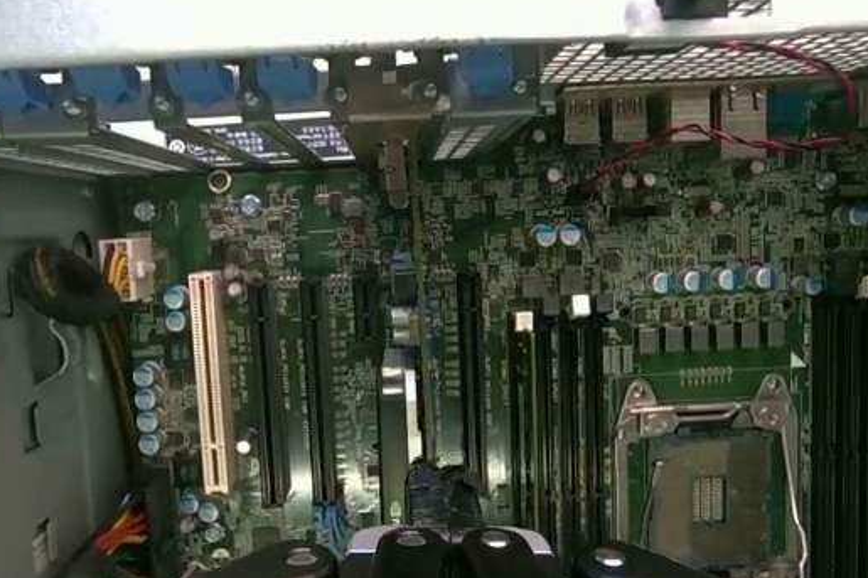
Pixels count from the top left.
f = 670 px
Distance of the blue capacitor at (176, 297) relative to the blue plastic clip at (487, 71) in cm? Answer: 16.4 cm
